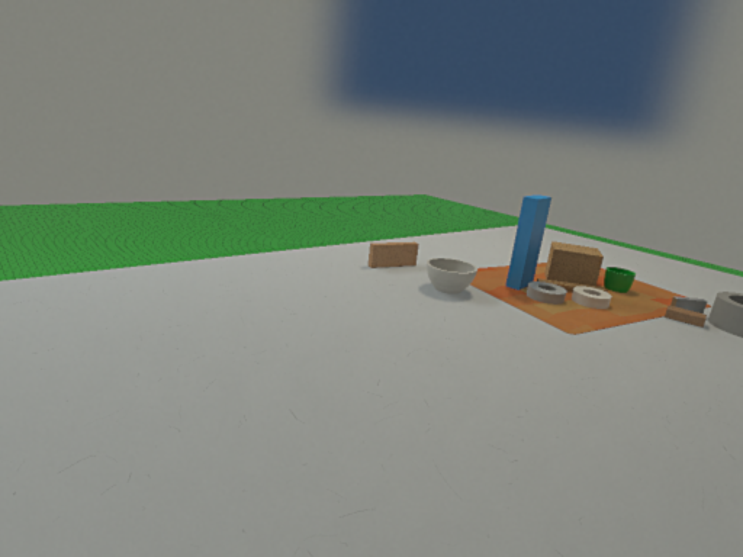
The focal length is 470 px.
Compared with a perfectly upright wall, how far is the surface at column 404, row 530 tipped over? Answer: ~90 deg
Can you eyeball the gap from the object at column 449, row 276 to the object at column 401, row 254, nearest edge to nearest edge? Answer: ~3.6 inches
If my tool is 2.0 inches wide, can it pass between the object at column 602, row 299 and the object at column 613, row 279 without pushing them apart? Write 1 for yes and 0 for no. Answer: 1
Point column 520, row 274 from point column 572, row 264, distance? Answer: ~5.1 inches
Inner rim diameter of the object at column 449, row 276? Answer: ~3.2 inches
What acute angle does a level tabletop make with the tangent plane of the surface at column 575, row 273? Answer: ~90 deg
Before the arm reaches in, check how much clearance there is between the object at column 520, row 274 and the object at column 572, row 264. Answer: ~1.5 inches
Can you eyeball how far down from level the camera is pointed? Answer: ~18 deg
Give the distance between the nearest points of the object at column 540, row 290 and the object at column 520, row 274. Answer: ~0.6 inches
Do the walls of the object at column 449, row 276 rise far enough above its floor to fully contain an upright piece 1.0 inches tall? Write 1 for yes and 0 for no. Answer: 1
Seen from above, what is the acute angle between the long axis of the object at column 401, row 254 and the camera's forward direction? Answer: ~61 deg
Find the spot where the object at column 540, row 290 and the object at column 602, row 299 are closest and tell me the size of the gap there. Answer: ~0.7 inches
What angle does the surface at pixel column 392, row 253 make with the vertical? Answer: ~1 deg
